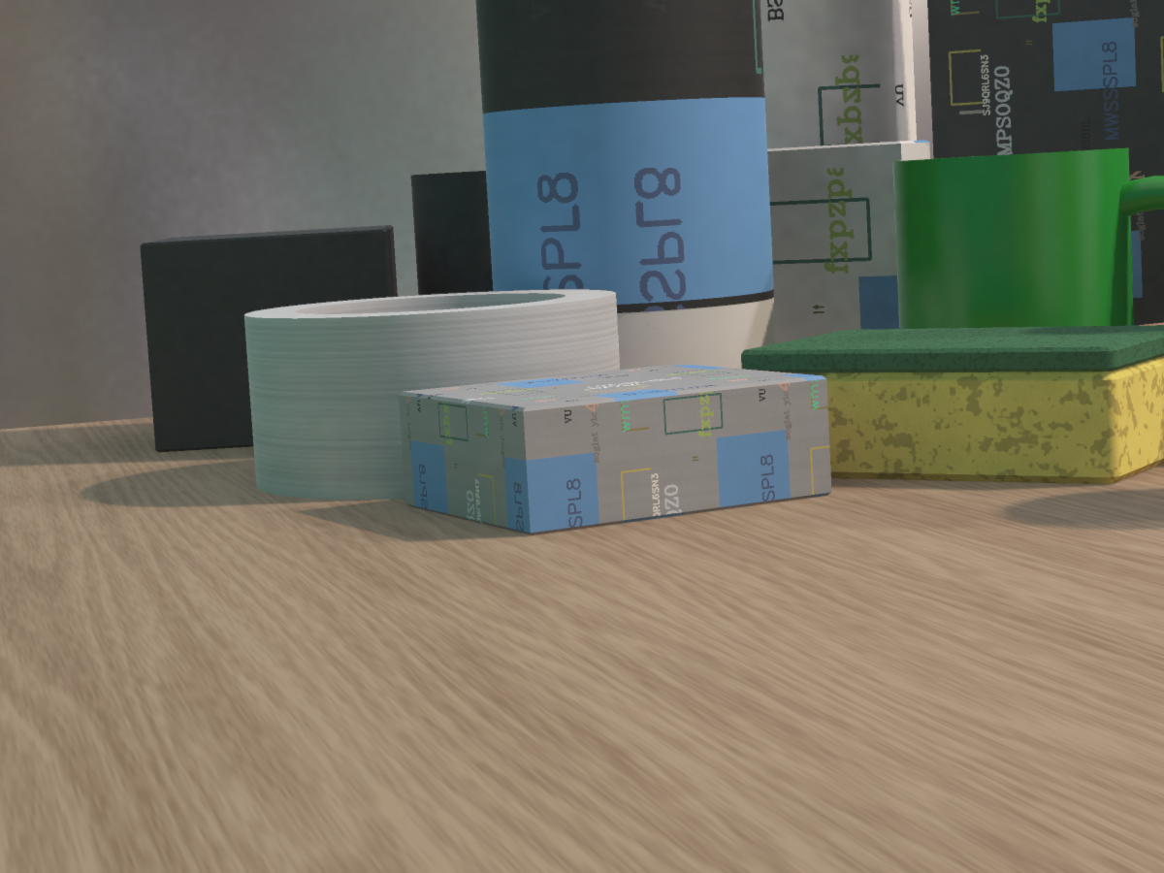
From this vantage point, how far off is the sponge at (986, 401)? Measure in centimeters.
58.5 cm

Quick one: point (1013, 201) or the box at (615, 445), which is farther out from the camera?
point (1013, 201)

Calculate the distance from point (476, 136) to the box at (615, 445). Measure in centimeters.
379.9 cm

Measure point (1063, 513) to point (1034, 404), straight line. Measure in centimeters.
5.3 cm

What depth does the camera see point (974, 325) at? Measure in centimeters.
70.2 cm

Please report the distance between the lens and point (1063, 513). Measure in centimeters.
53.2 cm

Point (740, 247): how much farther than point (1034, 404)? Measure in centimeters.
13.7 cm

